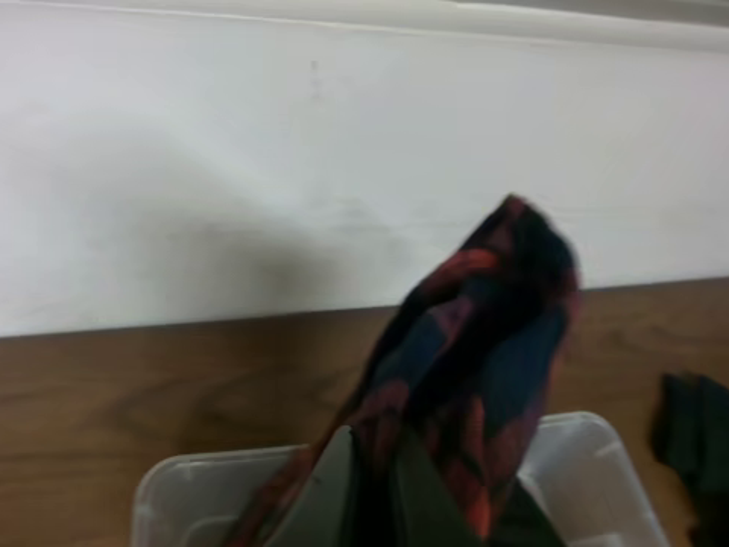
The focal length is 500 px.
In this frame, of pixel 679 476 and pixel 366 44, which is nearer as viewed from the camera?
pixel 366 44

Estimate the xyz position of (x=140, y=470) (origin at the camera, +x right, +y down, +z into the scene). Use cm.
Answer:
(-21.3, 18.7, 46.4)

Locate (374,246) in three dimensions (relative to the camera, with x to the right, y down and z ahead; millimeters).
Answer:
(10, -29, 539)

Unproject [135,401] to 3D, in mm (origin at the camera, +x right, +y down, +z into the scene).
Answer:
(-235, 132, 503)

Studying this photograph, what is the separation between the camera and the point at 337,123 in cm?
40.3

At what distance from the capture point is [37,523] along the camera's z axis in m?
0.423

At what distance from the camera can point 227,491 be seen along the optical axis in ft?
1.287

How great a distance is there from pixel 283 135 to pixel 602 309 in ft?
1.734

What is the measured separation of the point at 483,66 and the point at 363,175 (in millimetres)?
136

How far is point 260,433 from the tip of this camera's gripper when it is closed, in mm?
444

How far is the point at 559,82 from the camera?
0.421 metres

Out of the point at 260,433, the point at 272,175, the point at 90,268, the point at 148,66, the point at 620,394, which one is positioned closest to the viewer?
the point at 148,66

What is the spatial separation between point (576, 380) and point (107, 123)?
576mm

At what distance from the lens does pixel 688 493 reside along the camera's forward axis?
54.6 cm

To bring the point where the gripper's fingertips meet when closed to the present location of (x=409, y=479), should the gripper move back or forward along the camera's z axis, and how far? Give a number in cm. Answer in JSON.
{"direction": "back", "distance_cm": 2.5}

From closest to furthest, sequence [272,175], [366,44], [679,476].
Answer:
[366,44] → [272,175] → [679,476]

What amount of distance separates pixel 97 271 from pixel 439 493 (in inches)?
19.31

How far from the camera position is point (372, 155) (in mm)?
437

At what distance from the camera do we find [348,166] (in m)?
0.440

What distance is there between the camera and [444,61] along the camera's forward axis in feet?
1.244

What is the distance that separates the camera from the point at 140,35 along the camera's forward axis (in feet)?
1.036

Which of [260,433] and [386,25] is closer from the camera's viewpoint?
[386,25]

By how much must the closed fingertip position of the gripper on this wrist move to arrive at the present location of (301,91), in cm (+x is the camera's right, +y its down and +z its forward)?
(-4.7, -17.1, 27.8)

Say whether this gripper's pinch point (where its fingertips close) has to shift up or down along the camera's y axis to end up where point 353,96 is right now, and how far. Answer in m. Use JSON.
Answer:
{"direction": "up", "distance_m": 0.172}

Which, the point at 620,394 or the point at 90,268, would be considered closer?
the point at 90,268

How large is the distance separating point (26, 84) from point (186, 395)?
32.1cm

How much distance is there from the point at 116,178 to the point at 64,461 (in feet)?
0.890
